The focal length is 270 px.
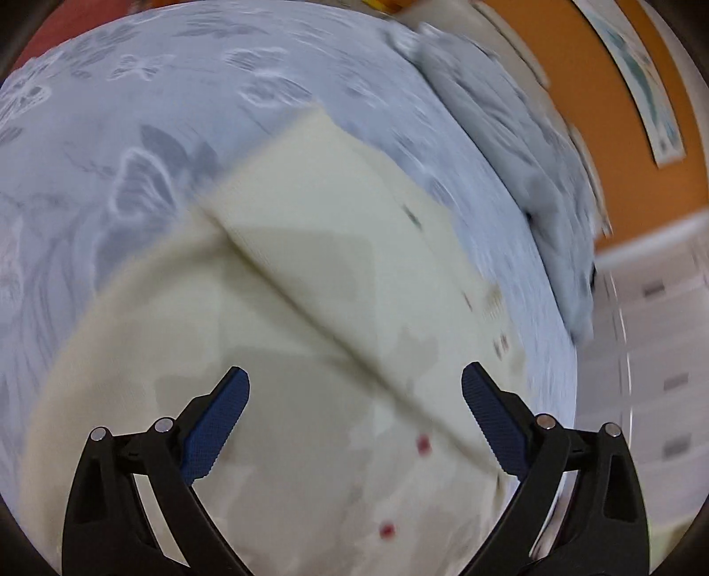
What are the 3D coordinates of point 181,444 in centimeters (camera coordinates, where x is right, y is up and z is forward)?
(-5.0, -4.5, 5.8)

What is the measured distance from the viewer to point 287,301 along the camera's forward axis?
18.7 centimetres

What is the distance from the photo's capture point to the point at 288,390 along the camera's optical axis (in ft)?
0.554

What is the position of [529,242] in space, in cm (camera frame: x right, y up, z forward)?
(56.2, 14.8, 73.8)

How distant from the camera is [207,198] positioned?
0.165 metres

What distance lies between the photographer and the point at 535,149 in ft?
2.861

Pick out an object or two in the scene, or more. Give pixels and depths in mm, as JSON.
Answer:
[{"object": "cream knit cardigan", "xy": [284, 398], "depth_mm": 165}]

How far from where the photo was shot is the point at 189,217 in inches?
6.07

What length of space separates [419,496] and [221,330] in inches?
9.41

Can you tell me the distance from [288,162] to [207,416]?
0.212 meters

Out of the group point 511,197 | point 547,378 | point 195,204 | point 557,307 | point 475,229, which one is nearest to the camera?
point 195,204

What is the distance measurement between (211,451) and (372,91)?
491 millimetres

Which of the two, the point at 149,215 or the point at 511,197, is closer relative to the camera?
the point at 149,215

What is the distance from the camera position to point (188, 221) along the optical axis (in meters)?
0.153

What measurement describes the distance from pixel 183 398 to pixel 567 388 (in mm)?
1170

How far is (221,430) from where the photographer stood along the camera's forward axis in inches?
3.16

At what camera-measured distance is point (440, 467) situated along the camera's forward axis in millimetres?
237

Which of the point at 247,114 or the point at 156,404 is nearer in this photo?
the point at 156,404
